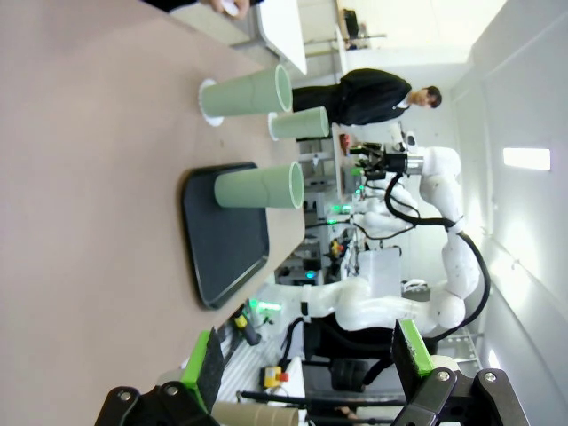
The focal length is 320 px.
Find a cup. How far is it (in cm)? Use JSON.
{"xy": [269, 186], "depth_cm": 57.4}
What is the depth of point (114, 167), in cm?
38.1
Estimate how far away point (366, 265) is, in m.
2.62
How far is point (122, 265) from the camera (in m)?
0.39
